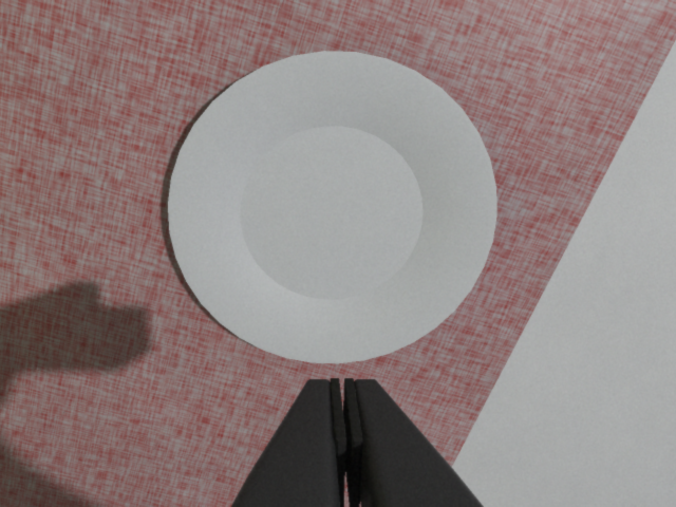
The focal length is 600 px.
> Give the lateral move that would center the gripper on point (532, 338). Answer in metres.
right by 0.159 m
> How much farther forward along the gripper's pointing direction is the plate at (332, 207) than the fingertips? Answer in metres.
0.260 m
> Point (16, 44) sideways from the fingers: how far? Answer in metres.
left by 0.178 m
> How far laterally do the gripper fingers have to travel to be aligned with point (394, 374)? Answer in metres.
right by 0.061 m
